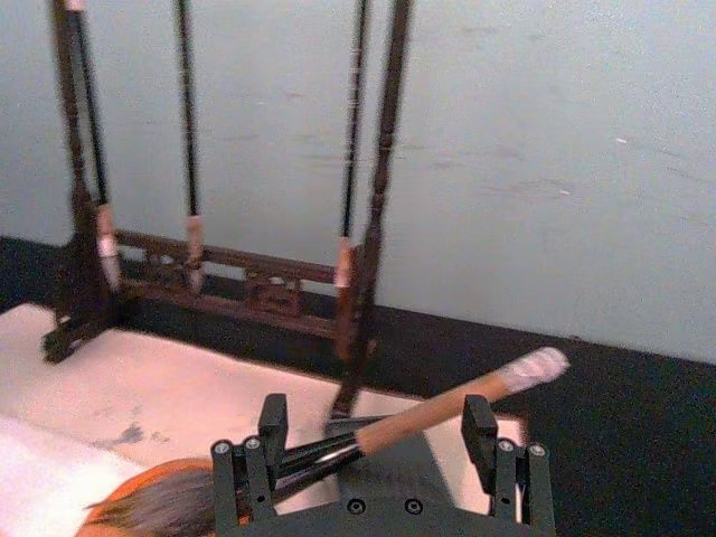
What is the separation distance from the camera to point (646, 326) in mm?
451

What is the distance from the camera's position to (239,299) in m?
0.517

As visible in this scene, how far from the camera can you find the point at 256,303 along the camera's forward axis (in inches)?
14.17

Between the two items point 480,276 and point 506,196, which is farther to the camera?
point 480,276

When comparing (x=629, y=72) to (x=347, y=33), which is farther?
(x=347, y=33)

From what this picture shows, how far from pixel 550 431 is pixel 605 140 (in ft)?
0.853

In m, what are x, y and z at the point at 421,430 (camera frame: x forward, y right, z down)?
(0.228, 0.034, 0.084)

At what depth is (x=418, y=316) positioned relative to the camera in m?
0.491

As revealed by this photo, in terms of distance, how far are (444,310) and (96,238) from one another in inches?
13.81

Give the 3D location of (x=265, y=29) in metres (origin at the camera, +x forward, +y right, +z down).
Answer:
(0.433, -0.089, -0.237)

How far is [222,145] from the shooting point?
493mm

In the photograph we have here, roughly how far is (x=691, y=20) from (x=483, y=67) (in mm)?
160

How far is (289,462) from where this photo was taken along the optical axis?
0.219 metres

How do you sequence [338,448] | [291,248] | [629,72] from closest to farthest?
1. [338,448]
2. [629,72]
3. [291,248]

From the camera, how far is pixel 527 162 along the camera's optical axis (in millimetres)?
420

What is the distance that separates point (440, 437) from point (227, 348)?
20.6 cm

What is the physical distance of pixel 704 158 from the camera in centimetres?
38.2

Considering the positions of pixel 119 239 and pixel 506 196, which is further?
pixel 506 196

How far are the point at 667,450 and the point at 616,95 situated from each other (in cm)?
29.3

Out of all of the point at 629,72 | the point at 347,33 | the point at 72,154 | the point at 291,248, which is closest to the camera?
the point at 72,154

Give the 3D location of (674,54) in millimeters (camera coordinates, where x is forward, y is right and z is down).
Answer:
(360, 262, -177)

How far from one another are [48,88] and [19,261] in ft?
0.712

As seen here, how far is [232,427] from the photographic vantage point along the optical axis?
1.044ft
